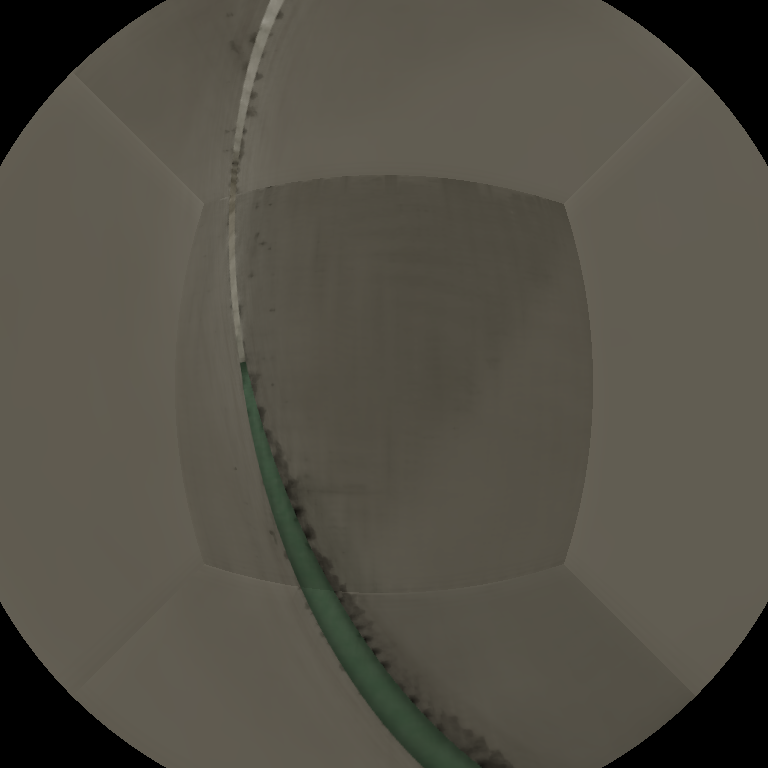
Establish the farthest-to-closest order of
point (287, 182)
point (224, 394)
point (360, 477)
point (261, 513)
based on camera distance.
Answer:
point (261, 513) → point (224, 394) → point (287, 182) → point (360, 477)

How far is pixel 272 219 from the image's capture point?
0.21 m

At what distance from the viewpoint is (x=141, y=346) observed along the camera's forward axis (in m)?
0.07

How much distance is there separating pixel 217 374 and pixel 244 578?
0.28 meters

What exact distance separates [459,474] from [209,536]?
0.11 meters

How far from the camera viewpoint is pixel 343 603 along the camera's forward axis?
1.498ft

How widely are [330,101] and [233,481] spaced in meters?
0.30

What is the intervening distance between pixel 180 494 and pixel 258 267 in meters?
0.38

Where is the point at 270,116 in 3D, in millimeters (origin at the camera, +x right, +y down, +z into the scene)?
(-157, -370, 209)

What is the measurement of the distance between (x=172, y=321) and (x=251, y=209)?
0.47m

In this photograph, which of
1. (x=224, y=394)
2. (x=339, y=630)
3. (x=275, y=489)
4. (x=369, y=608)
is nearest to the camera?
(x=369, y=608)

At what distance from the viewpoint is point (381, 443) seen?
0.317ft

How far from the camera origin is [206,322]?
262mm

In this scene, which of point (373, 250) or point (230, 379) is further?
point (230, 379)

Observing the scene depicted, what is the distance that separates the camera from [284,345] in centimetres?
23.4

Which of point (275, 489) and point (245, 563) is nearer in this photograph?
point (245, 563)

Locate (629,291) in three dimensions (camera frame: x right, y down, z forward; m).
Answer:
(0.033, -0.012, 0.023)

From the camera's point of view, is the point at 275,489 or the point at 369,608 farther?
the point at 275,489

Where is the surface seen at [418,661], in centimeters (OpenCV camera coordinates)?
(2.8, 22.6, 13.1)

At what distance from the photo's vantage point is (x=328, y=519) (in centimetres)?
24.3

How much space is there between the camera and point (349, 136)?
0.07m

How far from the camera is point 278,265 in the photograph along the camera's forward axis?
20.7 centimetres

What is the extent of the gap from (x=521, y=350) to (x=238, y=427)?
56.7cm
